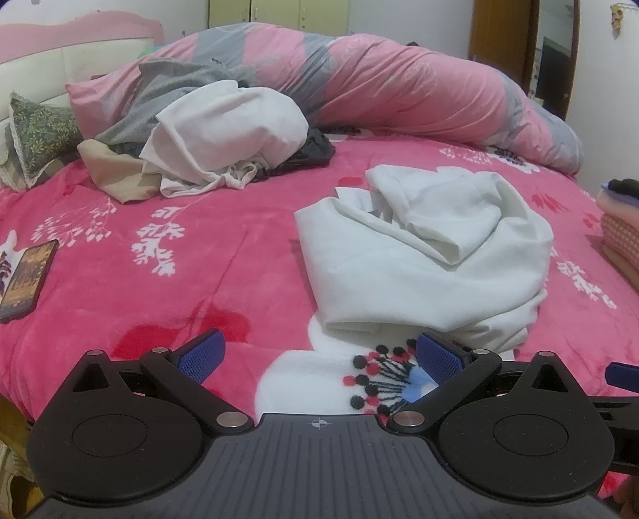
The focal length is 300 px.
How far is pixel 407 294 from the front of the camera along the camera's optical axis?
0.756ft

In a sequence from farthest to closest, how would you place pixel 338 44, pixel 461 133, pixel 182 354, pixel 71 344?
1. pixel 461 133
2. pixel 338 44
3. pixel 71 344
4. pixel 182 354

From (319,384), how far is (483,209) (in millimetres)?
261

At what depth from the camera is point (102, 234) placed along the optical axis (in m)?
0.341

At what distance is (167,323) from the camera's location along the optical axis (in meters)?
0.230

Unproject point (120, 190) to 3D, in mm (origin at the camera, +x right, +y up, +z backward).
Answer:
(-356, 131, -428)

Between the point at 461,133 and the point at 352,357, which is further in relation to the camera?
the point at 461,133

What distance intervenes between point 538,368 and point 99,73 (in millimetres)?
1377

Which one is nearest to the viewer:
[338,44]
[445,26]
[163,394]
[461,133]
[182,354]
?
[163,394]

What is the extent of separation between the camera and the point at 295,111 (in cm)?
52.6

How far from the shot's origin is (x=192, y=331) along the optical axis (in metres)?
0.234

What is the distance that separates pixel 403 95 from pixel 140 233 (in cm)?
66.0

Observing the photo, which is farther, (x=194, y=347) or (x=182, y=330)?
(x=182, y=330)

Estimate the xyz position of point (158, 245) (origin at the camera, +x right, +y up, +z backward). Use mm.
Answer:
(-202, 23, -332)

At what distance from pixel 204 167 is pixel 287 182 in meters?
0.144

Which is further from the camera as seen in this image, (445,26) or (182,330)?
(445,26)

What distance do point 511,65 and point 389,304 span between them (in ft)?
8.799

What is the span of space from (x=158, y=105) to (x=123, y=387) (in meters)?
0.530

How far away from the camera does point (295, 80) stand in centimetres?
60.9

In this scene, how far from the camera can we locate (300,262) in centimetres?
32.2

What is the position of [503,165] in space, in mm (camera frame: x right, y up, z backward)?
(516, 283, -712)

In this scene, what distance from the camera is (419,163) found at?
62.3 cm

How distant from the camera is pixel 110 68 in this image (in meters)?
0.784
